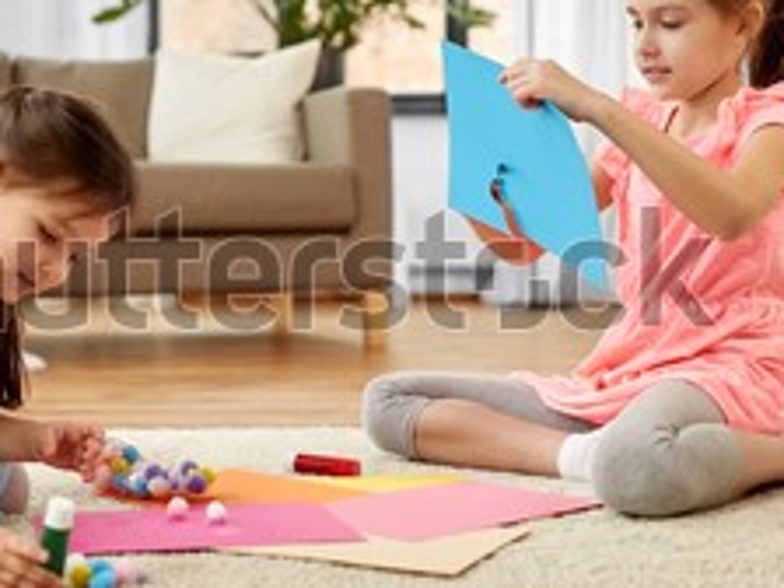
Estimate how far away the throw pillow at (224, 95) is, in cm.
352.0
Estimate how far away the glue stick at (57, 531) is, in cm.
103.2
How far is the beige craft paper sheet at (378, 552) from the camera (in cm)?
114.4
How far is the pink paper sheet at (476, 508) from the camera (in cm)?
131.8
